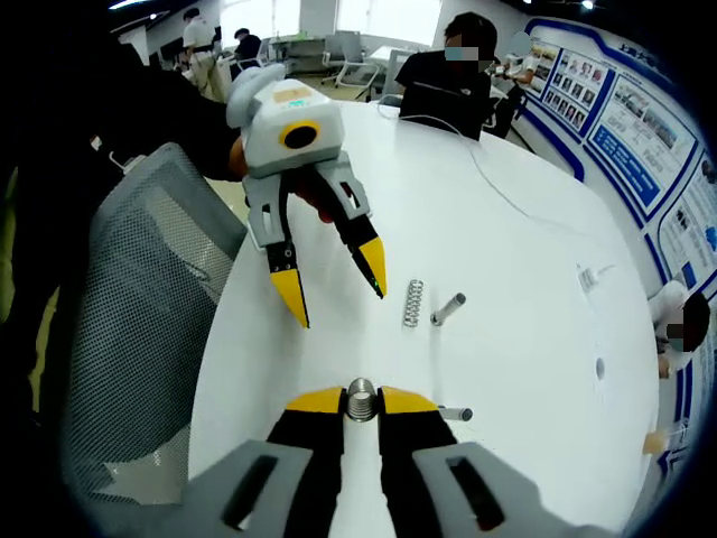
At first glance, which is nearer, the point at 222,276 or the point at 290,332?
the point at 290,332

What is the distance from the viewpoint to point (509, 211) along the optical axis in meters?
0.367

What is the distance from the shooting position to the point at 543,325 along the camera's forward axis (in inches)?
10.18

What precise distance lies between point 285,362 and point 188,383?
156 mm

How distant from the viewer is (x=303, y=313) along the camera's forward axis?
17.3 cm

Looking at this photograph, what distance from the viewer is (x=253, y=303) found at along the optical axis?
0.239 m

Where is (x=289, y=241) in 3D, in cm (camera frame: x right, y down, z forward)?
(-5.5, -2.7, 17.3)

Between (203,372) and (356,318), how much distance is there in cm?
17.9

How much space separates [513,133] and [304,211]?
370.8 centimetres

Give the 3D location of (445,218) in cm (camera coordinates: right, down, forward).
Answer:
(12.4, -8.8, 33.1)

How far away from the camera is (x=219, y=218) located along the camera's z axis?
245 mm

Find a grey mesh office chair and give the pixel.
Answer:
(136, 281)

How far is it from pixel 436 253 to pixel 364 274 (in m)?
0.137

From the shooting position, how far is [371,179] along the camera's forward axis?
35.7cm

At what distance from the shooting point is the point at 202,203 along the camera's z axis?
21.9 cm

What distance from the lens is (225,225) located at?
0.258m

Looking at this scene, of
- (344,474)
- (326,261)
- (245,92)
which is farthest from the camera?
(326,261)

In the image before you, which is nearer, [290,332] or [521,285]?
[290,332]
